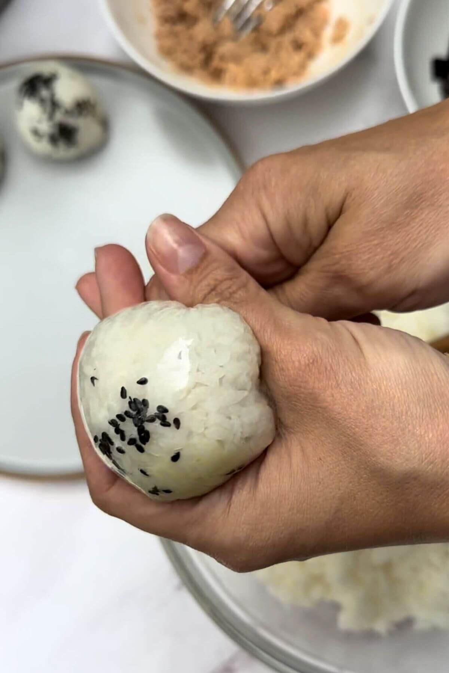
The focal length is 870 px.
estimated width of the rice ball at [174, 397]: 2.4 inches.
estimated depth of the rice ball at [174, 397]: 10.2 inches.
